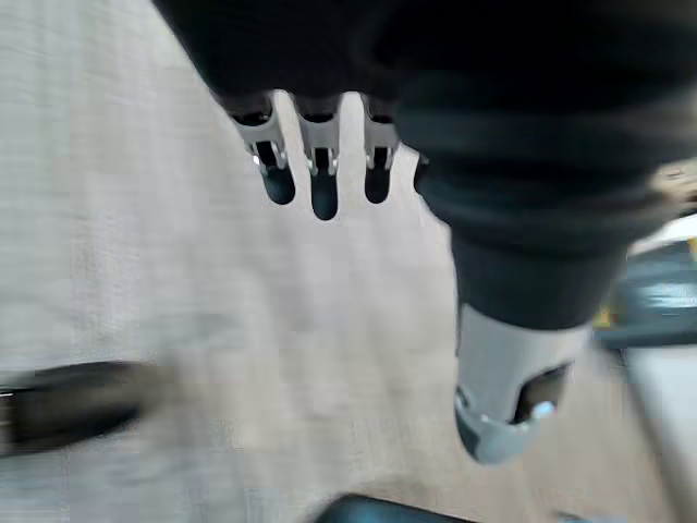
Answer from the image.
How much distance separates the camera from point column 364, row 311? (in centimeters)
47.5

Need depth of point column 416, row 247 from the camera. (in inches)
23.2

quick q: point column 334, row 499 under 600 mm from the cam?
yes

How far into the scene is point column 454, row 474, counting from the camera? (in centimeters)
48.9

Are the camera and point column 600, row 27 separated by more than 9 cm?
no

